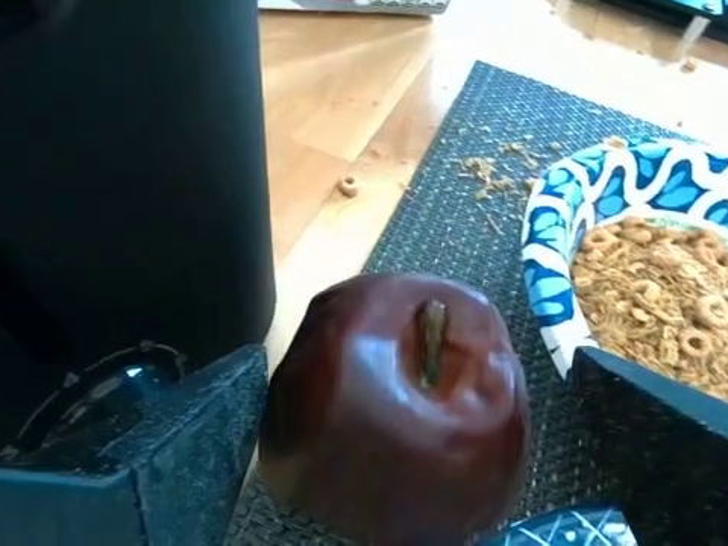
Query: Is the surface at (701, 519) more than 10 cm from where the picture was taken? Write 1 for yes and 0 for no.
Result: 0
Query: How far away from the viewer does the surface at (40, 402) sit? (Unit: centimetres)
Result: 8.7
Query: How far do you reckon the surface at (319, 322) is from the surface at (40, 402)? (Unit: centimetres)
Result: 5.3
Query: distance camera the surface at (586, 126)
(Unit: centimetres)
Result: 29.5
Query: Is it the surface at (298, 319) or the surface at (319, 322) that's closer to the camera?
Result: surface at (319, 322)
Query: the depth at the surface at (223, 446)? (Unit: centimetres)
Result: 8.4
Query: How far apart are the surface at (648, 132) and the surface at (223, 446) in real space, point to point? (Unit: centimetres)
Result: 31.9
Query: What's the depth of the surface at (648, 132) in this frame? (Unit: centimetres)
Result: 30.2
